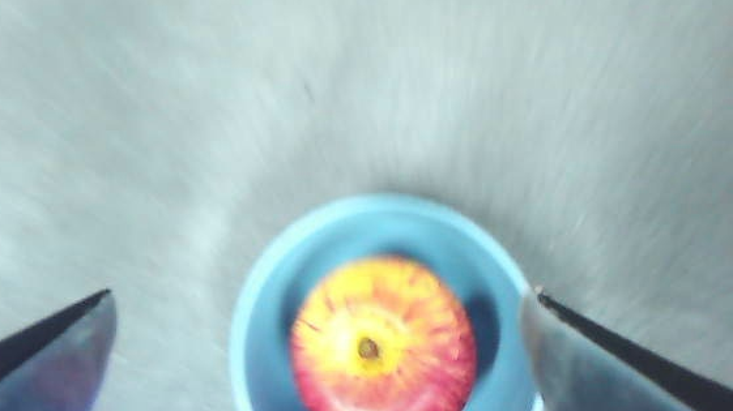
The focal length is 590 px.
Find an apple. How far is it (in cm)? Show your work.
Location: (383, 349)
Edge pixels: (308, 410), (457, 299)
Size in the image = sqrt((457 - 308)^2 + (410 - 299)^2) = 186 px
Actual size ≈ 7.1 cm
Depth = focal length * actual size / size in the image = 590 * 7.1 / 186 = 22.5 cm
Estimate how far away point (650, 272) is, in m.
0.273
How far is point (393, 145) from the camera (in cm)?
30.7
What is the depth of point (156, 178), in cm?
32.3
